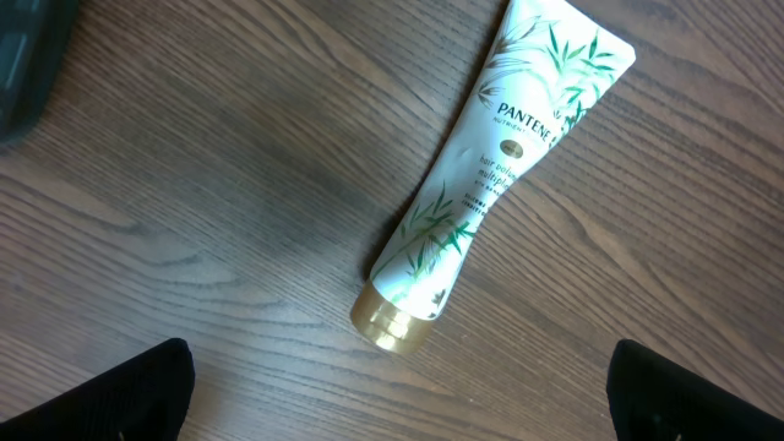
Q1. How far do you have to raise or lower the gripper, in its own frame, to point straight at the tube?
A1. 5.6 cm up

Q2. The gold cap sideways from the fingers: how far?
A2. 0.4 cm right

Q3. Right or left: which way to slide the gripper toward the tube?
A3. right

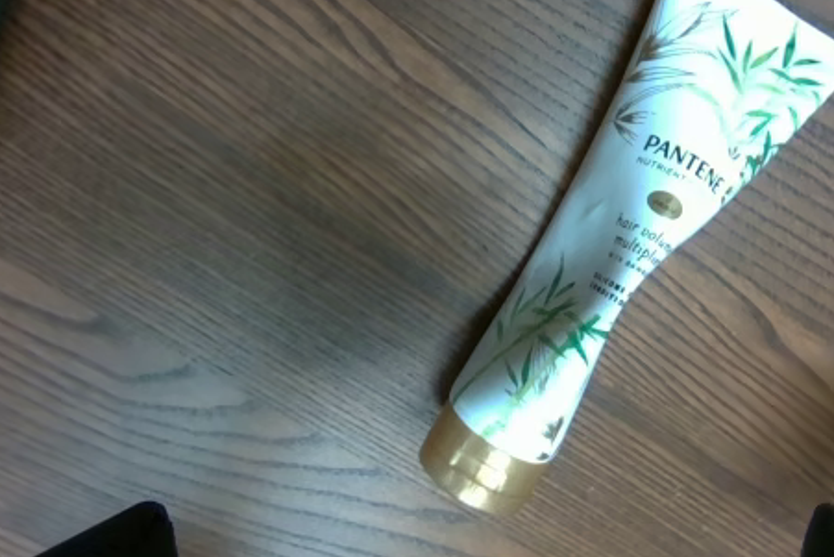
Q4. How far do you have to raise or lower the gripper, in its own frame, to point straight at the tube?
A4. 6.1 cm up

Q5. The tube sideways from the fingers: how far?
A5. 8.9 cm right

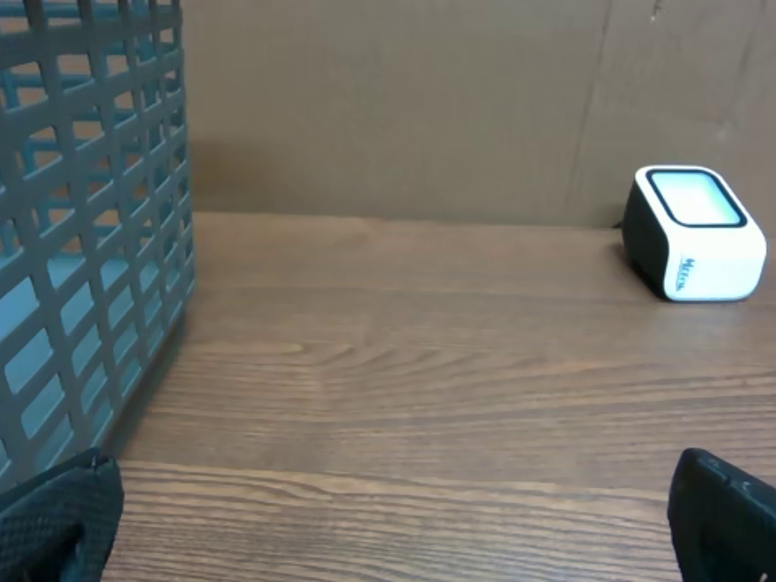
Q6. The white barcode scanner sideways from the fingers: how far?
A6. 26.2 cm right

